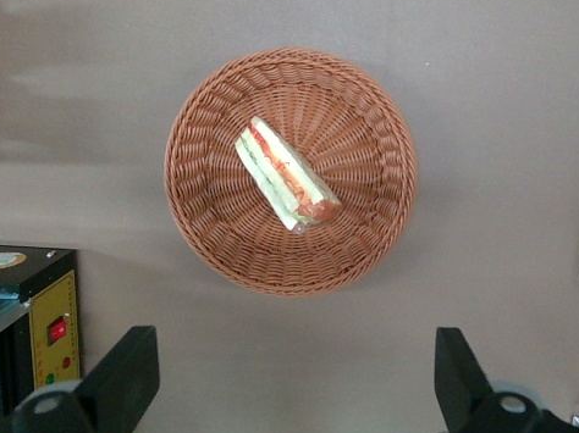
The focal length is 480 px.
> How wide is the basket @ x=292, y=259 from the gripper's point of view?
About 29 cm across.
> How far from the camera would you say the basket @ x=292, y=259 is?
Depth: 60 cm.
